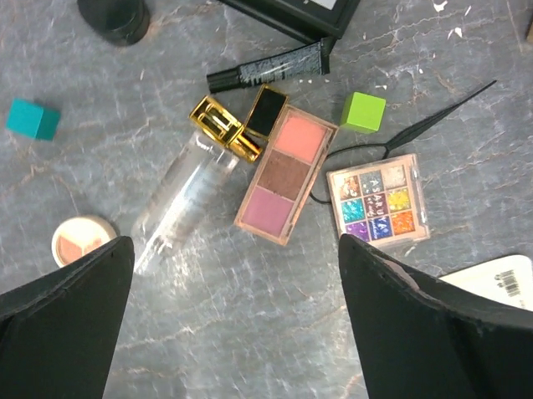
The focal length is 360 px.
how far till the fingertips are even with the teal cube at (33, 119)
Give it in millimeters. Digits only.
141
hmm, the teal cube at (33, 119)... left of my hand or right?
left
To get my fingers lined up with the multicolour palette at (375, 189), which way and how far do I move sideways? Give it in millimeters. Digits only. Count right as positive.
113
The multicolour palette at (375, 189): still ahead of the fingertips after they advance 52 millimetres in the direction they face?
Yes
